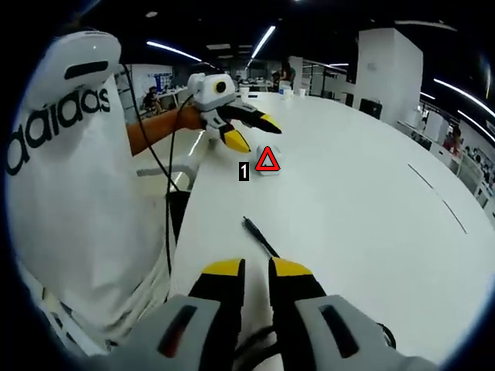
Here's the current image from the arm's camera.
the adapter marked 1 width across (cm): 4
